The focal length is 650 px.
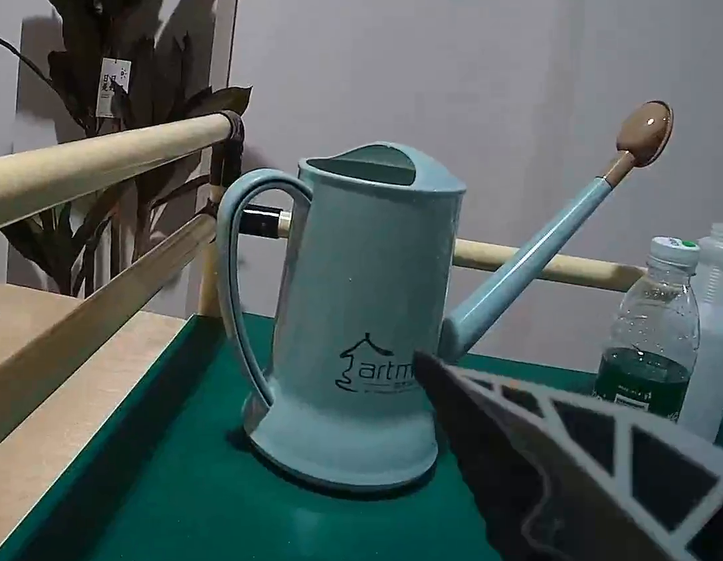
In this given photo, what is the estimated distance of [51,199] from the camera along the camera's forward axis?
25.9 cm

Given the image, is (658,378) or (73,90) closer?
(658,378)

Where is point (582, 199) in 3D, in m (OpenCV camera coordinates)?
(0.183, -0.065, 0.554)

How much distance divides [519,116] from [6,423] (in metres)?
1.530

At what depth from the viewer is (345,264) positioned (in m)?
0.412

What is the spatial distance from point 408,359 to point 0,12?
1.670 m

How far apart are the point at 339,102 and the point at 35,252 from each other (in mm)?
828

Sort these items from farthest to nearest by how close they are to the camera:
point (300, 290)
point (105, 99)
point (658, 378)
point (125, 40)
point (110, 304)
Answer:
point (125, 40)
point (105, 99)
point (658, 378)
point (300, 290)
point (110, 304)

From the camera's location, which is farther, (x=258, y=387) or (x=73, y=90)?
(x=73, y=90)

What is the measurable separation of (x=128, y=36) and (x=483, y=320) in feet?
3.908

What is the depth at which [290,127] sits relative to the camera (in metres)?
1.638

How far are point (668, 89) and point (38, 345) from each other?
1464 millimetres

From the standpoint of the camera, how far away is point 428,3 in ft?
5.074

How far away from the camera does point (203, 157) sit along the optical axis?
1486 millimetres

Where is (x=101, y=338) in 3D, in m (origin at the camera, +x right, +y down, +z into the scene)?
(-0.147, 0.037, 0.358)

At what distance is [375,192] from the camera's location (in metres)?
0.397

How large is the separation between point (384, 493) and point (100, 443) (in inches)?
7.74

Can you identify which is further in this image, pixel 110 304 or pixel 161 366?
pixel 161 366

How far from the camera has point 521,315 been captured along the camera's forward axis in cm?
162.5

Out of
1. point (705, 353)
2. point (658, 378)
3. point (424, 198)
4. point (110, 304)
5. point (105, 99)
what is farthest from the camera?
point (105, 99)

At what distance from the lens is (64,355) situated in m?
0.314

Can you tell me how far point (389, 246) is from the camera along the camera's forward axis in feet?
1.335

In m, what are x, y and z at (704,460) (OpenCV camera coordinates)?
(0.040, 0.021, 0.079)
